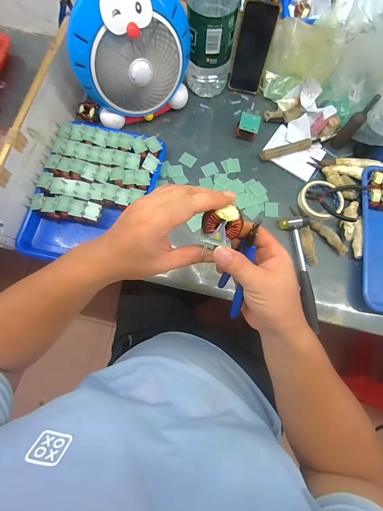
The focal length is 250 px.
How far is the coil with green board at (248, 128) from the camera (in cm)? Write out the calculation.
Opposite edges: (252, 114), (244, 140)
Actual size parallel to the image plane ≈ 6.6 cm
Apparent size = sqrt((252 - 244)^2 + (140 - 114)^2) = 27 px
Distance = focal length * actual size / apparent size = 250 * 6.6 / 27 = 61.1 cm
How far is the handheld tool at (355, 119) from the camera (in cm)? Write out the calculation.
Opposite edges: (379, 94), (332, 149)
Actual size parallel to the image plane ≈ 16.1 cm
Apparent size = sqrt((379 - 332)^2 + (149 - 94)^2) = 72 px
Distance = focal length * actual size / apparent size = 250 * 16.1 / 72 = 55.9 cm
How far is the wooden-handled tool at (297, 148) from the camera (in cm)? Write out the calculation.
Opposite edges: (259, 157), (335, 136)
Actual size parallel to the image plane ≈ 18.7 cm
Apparent size = sqrt((335 - 259)^2 + (157 - 136)^2) = 79 px
Distance = focal length * actual size / apparent size = 250 * 18.7 / 79 = 59.2 cm
